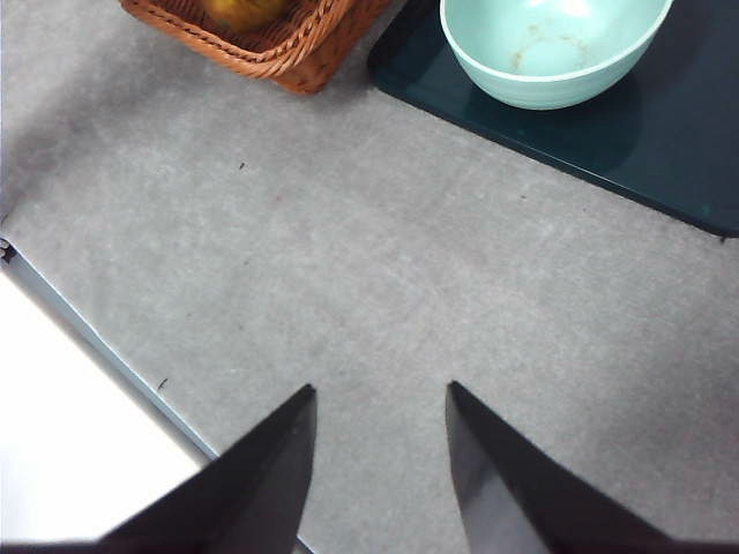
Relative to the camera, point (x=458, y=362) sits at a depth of 28.2 cm.
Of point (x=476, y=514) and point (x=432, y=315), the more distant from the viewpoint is point (x=432, y=315).
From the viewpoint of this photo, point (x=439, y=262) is 30.6 cm away.
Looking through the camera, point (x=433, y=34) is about 36.5 cm away.
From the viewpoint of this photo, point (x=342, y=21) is 33.8 cm away.
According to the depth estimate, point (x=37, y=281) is 39.0 cm from the camera.
